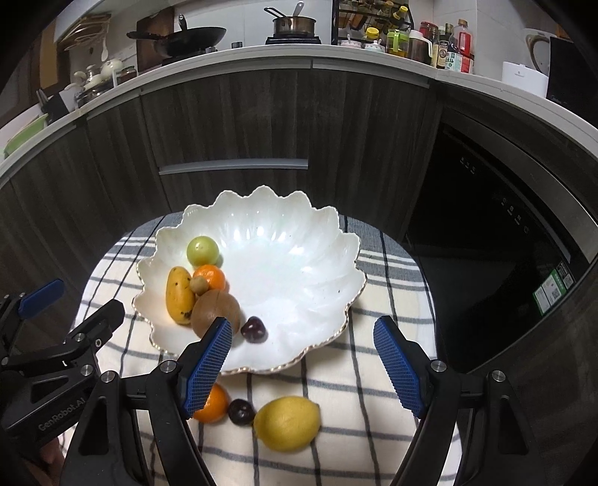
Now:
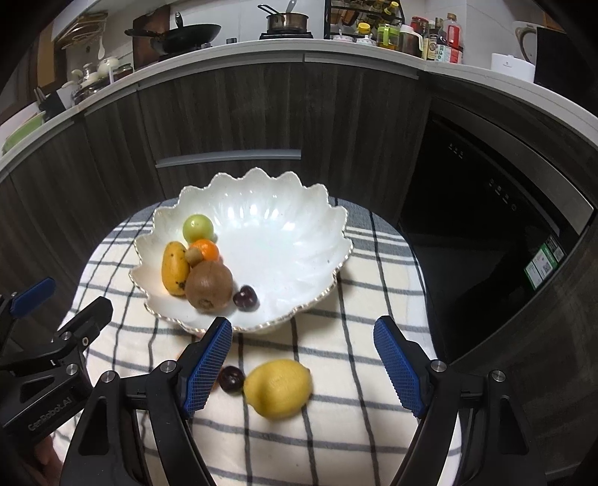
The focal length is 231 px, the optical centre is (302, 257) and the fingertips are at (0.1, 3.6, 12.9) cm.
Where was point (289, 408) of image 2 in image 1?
[298, 444]
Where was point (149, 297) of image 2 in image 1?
[154, 329]
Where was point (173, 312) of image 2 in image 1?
[179, 343]
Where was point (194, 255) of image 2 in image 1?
[199, 286]
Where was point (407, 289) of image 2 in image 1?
[417, 317]
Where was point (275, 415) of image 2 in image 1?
[284, 450]
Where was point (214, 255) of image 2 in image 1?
[220, 282]
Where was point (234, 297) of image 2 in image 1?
[242, 329]
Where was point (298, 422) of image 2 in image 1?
[307, 453]
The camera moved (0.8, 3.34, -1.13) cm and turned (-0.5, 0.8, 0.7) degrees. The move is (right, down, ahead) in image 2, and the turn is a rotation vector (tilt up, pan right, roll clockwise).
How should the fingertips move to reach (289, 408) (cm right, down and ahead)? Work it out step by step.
Same point in image 1: (298, 444)
Lens distortion: too large to triangulate
Estimated depth ~ 16.5 cm
Right of the camera ~ -1.1 cm
Down from the camera ~ 12.8 cm
Offset = (right, down, depth) - fingertips = (-1.1, 12.8, 16.5) - (0.1, 3.6, 12.9) = (-1.2, 9.2, 3.6) cm
Would the fingertips close on that exact spot? no
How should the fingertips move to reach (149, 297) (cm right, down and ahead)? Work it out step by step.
Same point in image 1: (154, 329)
Lens distortion: too large to triangulate
Estimated depth ~ 20.9 cm
Right of the camera ~ -16.6 cm
Down from the camera ~ 4.4 cm
Offset = (right, down, depth) - fingertips = (-16.6, 4.4, 20.9) - (0.1, 3.6, 12.9) = (-16.7, 0.8, 8.0) cm
Would the fingertips close on that exact spot? no
